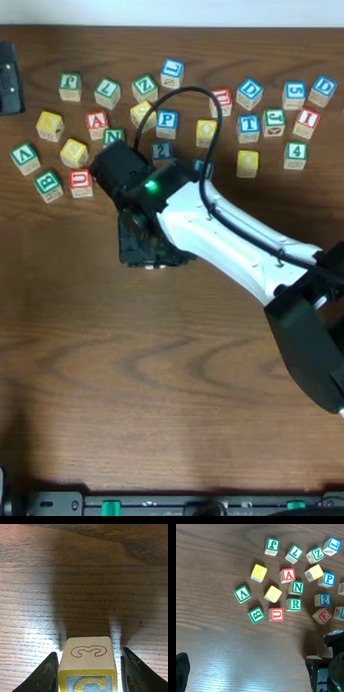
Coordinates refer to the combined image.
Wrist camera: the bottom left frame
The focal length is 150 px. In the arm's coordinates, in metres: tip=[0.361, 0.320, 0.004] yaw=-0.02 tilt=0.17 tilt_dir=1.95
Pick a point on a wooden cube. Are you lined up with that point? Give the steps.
Wooden cube: pixel (87, 659)
Where the gripper would land: (85, 662)
Offset right in the image ~ 0.002 m
Offset up in the image ~ 0.012 m
Image right, in the arm's axes = (cos(yaw), sin(yaw)) = (cos(-0.02), sin(-0.02)) = (1.000, -0.020)
Image up, in the arm's axes = (-sin(yaw), cos(yaw)) = (0.020, 1.000)
Move = offset right * image right + offset up * image up = 0.002 * (1.000, -0.020) + 0.012 * (0.020, 1.000) = (0.002, 0.012) m
New position = tip + move = (0.361, 0.320) + (0.002, 0.012) = (0.363, 0.332) m
Length of the move = sqrt(0.002**2 + 0.012**2) = 0.012 m
Lined up (within 0.02 m)? 0.012 < 0.02, so yes
